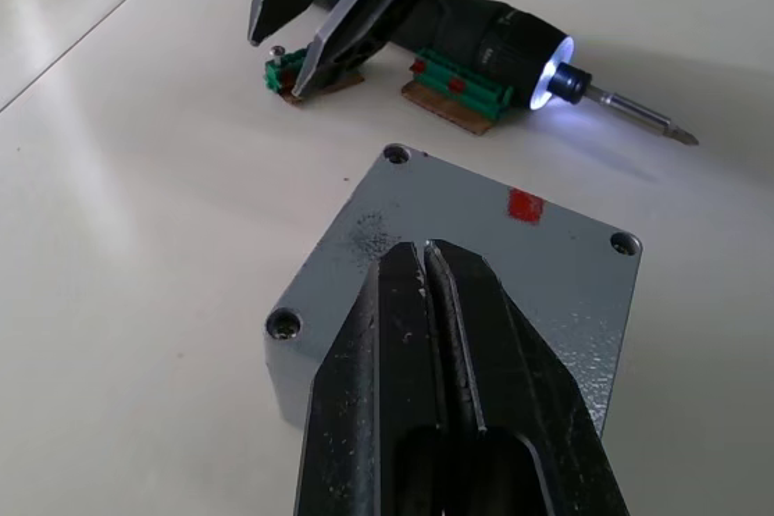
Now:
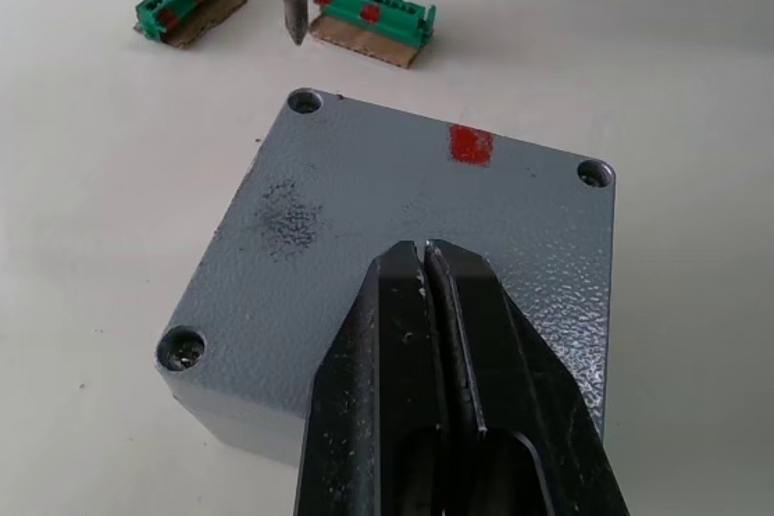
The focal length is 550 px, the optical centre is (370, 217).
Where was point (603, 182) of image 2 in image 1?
[631, 252]
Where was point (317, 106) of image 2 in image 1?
[406, 159]
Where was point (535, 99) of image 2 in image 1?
[592, 179]
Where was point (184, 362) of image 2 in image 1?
[282, 336]
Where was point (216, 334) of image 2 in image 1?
[310, 318]
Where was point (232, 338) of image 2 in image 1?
[321, 323]
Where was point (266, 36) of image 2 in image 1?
[364, 94]
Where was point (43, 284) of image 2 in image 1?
[160, 269]
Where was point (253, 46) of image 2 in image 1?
[352, 101]
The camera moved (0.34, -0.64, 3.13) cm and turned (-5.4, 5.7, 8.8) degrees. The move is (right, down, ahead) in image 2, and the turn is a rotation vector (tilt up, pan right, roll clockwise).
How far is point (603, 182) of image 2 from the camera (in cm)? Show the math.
Match in image 1: (631, 252)
Lens distortion: small
With the camera's turn undone = (631, 252) rotated by (5.4, -5.7, -8.8) degrees = (566, 165)
Disparity in x = 566 - 603 = -37 px
Pixels from centre = 566 - 370 = 196 px
Depth = (focal length * move right - pixels from centre * move ahead) / disparity = (550 * 0.34 - 196 * 3.13) / (-37) = (187 - 613.48) / (-37) = -426.48 / (-37) = 11.5 cm
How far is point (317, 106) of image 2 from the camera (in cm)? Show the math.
Match in image 1: (406, 159)
Lens distortion: small
With the camera's turn undone = (406, 159) rotated by (5.4, -5.7, -8.8) degrees = (338, 105)
Disparity in x = 338 - 317 = 21 px
Pixels from centre = 338 - 370 = -32 px
Depth = (focal length * move right - pixels from centre * move ahead) / disparity = (550 * 0.34 - (-32) * 3.13) / 21 = (187 - (-100.16)) / 21 = 287.16 / 21 = 13.7 cm
